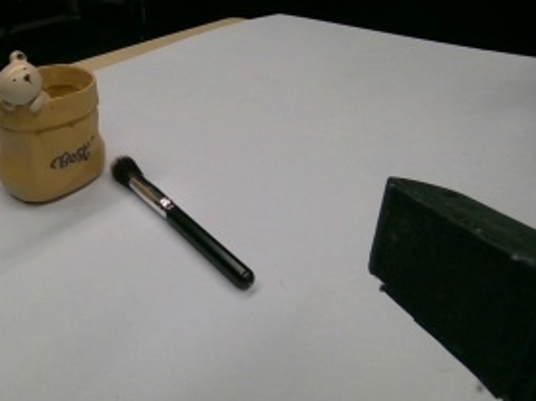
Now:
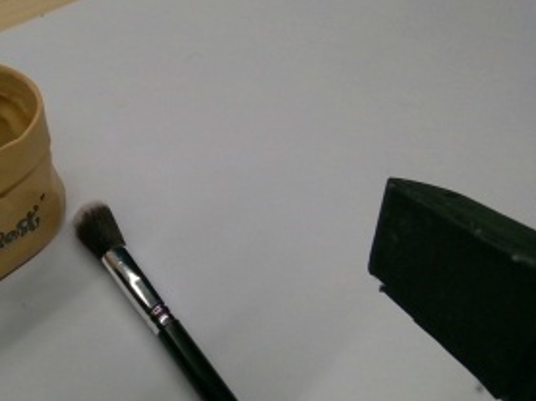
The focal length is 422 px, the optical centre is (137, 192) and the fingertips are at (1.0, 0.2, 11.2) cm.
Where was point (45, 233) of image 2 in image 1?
[92, 168]
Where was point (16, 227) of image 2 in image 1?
[76, 152]
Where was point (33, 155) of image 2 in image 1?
[89, 105]
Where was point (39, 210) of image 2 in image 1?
[90, 146]
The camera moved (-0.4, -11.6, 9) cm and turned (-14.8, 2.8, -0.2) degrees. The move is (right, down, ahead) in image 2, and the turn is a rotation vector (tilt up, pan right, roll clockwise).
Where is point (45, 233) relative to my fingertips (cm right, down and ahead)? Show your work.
In image 1: (92, 168)
Lens distortion: small
Without the rotation = (92, 168) rotated by (14.8, -2.8, 0.2) degrees = (68, 54)
Shift in y = 54 − 233 = -179 px
Pixels from centre = 54 − 192 = -138 px
Depth = (focal length × move down − pixels from centre × move ahead) / shift = (422 × (-11.6) − (-138) × 9) / (-179) = (-4895.2 − (-1242)) / (-179) = -3653.2 / (-179) = 20.4 cm
Right of the camera = (x − centre x) × depth / focal length = (45 − 137) × 20.4 / 422 = -4.4 cm
Down from the camera = (y − centre y) × depth / focal length = (233 − 192) × 20.4 / 422 = 2.0 cm
From the fingertips = (right, down, depth) − fingertips = (-4.4, 2.0, 20.4) − (1.0, 0.2, 11.2) = (-5.4, 1.8, 9.2) cm
Between the fingers? no
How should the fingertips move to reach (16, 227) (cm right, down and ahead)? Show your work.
In image 1: (76, 152)
Lens distortion: small
Without the rotation = (76, 152) rotated by (14.8, -2.8, 0.2) degrees = (51, 35)
Shift in y = 35 − 227 = -192 px
Pixels from centre = 35 − 192 = -157 px
Depth = (focal length × move down − pixels from centre × move ahead) / shift = (422 × (-11.6) − (-157) × 9) / (-192) = (-4895.2 − (-1413)) / (-192) = -3482.2 / (-192) = 18.1 cm
Right of the camera = (x − centre x) × depth / focal length = (16 − 137) × 18.1 / 422 = -5.2 cm
Down from the camera = (y − centre y) × depth / focal length = (227 − 192) × 18.1 / 422 = 1.5 cm
From the fingertips = (right, down, depth) − fingertips = (-5.2, 1.5, 18.1) − (1.0, 0.2, 11.2) = (-6.2, 1.3, 6.9) cm
Between the fingers? no
